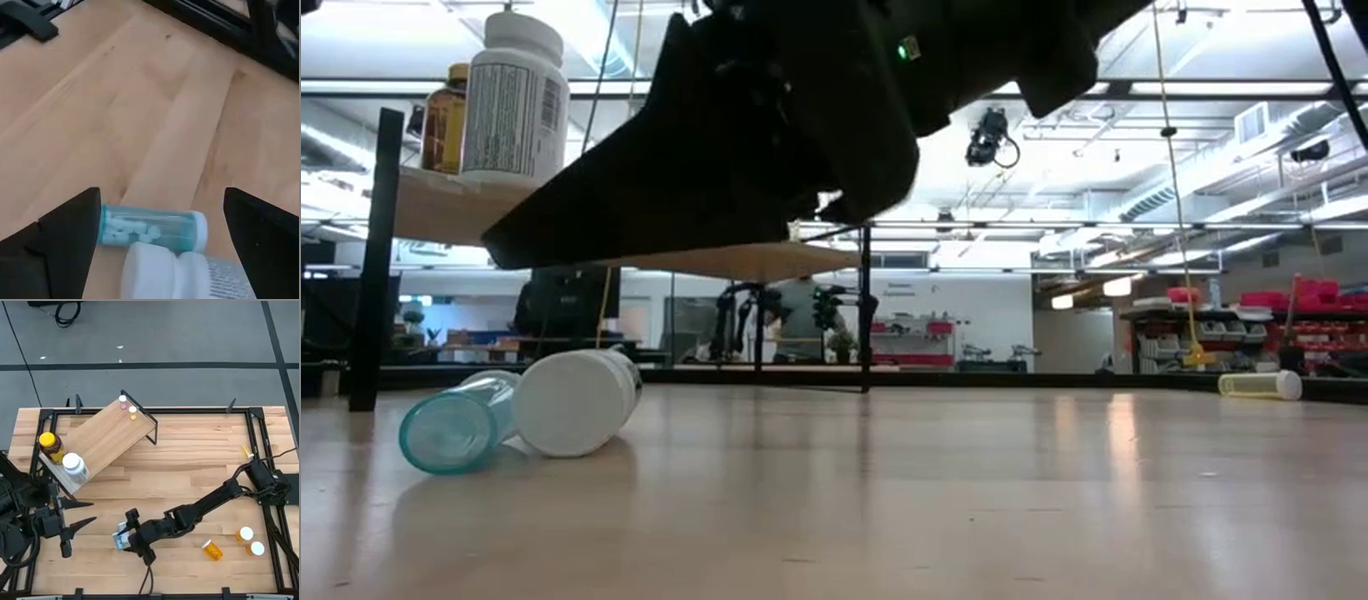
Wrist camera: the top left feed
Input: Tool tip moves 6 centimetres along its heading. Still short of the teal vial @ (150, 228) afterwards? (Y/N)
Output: N
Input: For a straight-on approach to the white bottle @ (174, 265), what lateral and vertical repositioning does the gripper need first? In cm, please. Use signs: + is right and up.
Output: (0.7, -4.8)
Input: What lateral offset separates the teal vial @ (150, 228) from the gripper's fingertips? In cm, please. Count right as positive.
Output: -0.4
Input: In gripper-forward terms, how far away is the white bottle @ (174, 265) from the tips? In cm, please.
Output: 1.3
